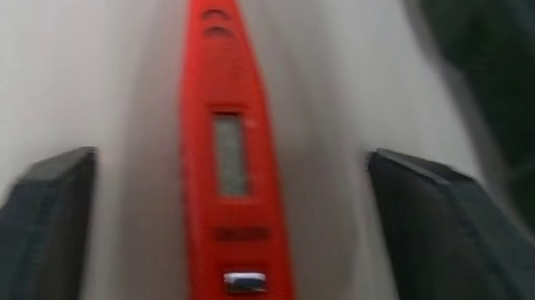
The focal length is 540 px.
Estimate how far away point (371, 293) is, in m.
0.095
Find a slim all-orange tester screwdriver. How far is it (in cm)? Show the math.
Position in the image: (228, 221)
Endpoints: (183, 180), (277, 173)
Apparent span = sqrt((277 - 183)**2 + (180 - 173)**2) = 94 px
Physical span ~ 1.6 cm
Distance from the camera = focal length * physical span / apparent span = 540 * 1.6 / 94 = 9.2 cm
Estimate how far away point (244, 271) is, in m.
0.084
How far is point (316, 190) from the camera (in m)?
0.103
